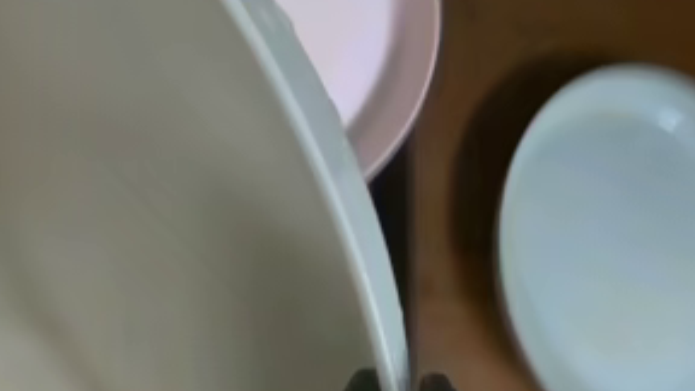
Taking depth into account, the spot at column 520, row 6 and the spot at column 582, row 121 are 6.8 cm apart.
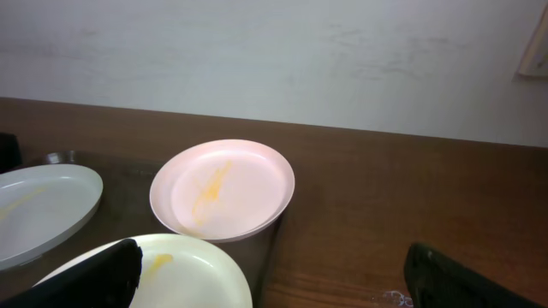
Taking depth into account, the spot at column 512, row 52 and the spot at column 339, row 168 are 38.3 cm apart.
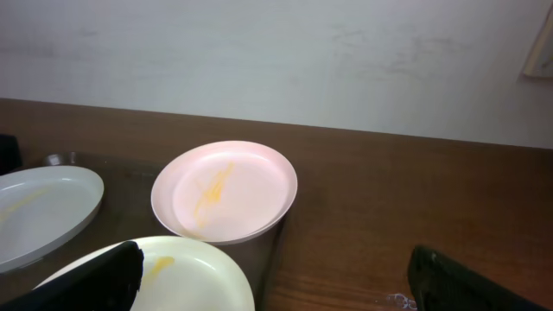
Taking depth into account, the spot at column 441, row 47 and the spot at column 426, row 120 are 14.4 cm apart.
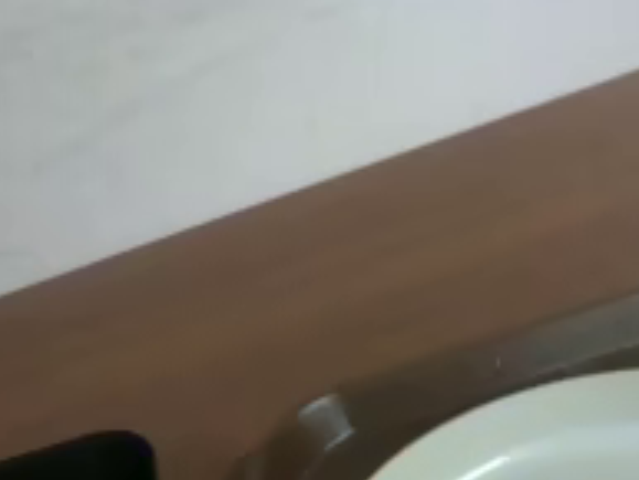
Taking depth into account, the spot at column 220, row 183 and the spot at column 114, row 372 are 16.9 cm apart.
